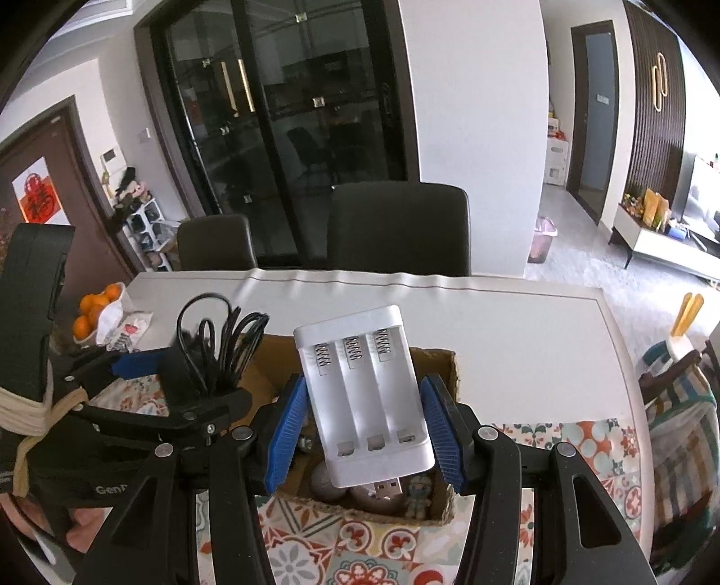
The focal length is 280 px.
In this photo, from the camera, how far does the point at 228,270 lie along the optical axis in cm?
68.1

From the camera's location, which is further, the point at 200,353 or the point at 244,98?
the point at 244,98

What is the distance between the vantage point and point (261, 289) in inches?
23.52

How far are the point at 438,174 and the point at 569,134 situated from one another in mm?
2629

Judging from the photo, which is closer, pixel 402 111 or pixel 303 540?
pixel 303 540

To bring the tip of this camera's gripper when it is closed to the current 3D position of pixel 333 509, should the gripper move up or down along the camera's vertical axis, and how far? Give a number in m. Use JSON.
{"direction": "down", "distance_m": 0.103}

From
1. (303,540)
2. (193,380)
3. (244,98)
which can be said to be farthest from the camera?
(244,98)

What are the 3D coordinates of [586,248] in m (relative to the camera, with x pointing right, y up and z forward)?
(1.799, 0.501, 1.674)

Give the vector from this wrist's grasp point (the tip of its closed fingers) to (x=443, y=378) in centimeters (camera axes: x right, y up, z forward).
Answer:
(7.6, -3.0, 12.7)

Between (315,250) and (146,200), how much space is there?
1400 millimetres

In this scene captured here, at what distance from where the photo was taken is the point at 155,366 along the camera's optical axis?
0.160m

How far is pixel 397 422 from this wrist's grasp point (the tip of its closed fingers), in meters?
0.027

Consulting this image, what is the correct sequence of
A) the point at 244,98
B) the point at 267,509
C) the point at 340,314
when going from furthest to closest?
the point at 244,98 > the point at 340,314 > the point at 267,509

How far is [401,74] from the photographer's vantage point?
2.721 feet

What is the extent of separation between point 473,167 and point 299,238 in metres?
1.148

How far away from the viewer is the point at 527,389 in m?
0.342

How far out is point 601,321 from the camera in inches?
15.30

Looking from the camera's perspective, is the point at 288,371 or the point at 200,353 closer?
the point at 200,353

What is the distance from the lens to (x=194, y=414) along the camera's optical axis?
0.106m

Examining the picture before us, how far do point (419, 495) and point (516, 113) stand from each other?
132.4 centimetres

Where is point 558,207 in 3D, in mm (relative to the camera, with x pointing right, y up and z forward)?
(1987, 1052, 2186)

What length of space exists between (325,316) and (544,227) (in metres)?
1.680

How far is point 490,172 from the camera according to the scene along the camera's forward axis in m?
1.069

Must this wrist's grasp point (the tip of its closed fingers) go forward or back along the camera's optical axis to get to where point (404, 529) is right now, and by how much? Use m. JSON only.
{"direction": "forward", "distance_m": 0.115}

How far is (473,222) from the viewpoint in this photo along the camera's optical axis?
1276 mm

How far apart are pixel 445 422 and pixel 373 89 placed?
1.395 metres

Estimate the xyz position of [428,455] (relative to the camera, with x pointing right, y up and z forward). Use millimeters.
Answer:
(27, -61, 103)
